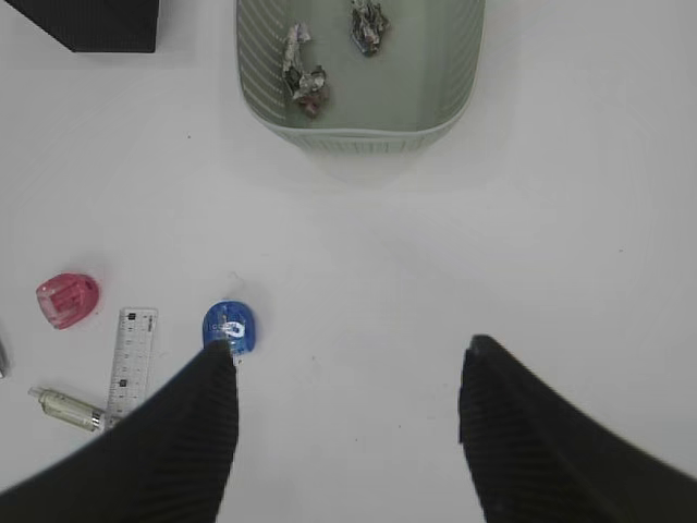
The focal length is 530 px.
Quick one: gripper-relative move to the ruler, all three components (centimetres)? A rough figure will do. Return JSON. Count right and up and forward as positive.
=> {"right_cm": -16, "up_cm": -19, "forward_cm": 24}
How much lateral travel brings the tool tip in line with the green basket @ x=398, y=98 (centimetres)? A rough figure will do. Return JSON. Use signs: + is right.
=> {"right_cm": 5}
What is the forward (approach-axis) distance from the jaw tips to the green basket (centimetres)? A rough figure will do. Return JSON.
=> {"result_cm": 33}
